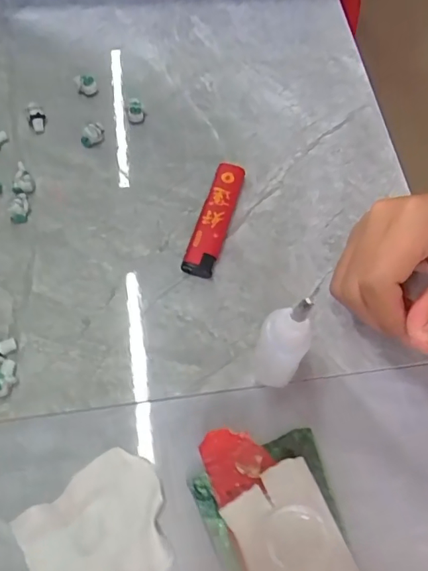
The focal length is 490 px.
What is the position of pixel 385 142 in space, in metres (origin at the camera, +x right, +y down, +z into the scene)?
(0.118, -0.098, 0.340)

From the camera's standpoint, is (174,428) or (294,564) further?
(174,428)

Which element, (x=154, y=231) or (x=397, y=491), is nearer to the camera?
(x=397, y=491)

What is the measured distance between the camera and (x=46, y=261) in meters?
0.297

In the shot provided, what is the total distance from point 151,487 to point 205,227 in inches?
5.78

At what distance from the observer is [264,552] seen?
23.6cm

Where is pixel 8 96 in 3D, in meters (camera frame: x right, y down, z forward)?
(-0.148, -0.136, 0.348)

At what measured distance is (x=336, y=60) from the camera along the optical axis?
374 millimetres

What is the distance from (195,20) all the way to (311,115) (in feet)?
0.416

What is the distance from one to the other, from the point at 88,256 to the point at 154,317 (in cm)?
5.8

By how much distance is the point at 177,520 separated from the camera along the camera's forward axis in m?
0.247

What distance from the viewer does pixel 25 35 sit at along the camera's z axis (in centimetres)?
37.4

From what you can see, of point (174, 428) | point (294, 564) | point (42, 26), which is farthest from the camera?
point (42, 26)

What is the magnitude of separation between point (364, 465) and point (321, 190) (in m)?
0.169

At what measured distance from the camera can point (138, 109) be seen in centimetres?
33.7

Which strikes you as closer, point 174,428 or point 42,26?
point 174,428

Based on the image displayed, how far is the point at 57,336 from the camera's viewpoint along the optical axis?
28.0cm

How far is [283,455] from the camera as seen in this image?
10.06 inches

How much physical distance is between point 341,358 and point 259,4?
0.962 feet

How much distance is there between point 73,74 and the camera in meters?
0.355

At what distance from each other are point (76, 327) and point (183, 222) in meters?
0.092

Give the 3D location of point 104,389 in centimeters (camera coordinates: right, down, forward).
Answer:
(-6.0, 5.7, 27.0)

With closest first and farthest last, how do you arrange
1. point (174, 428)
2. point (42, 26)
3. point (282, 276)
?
point (174, 428) < point (282, 276) < point (42, 26)
